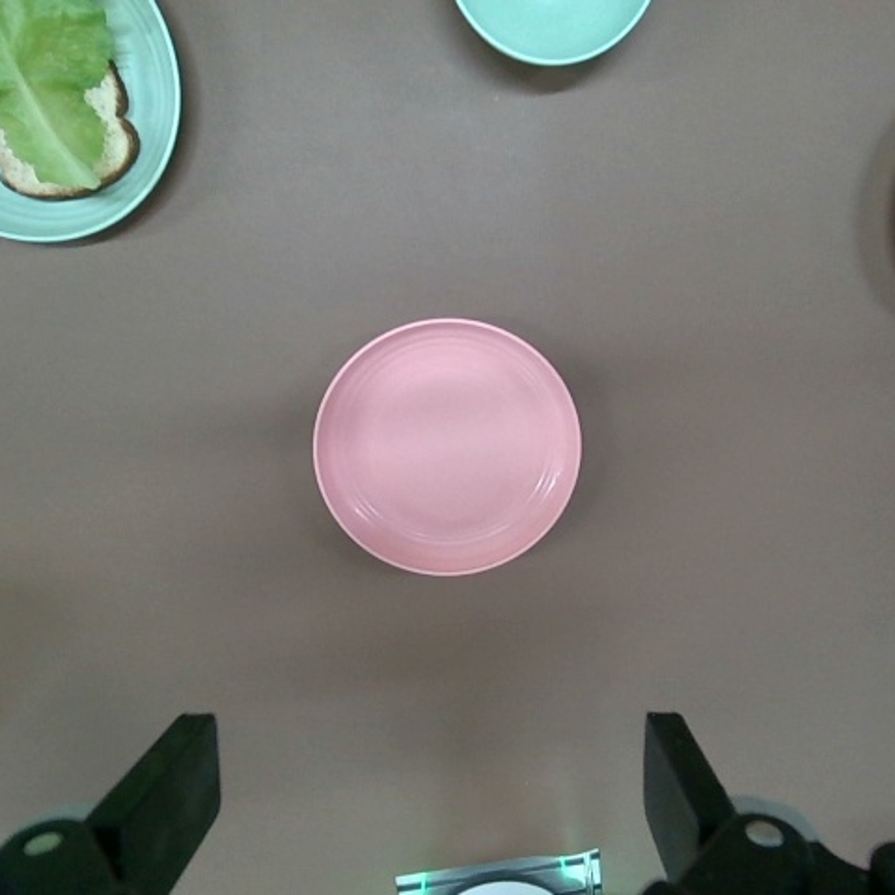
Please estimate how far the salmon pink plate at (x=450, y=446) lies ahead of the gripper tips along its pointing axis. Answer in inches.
15.6

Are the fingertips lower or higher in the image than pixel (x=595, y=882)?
higher

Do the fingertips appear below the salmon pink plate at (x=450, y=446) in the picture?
yes

